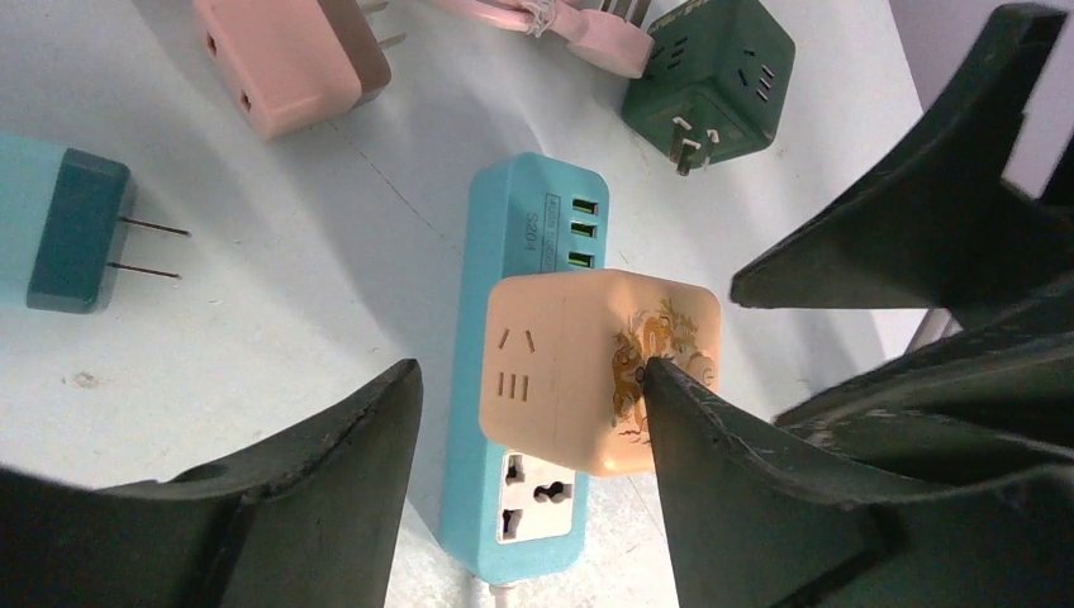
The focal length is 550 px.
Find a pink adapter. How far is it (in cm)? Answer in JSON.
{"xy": [296, 51], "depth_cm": 16.4}
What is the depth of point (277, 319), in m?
0.183
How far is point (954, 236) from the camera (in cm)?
18.5
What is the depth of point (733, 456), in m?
0.082
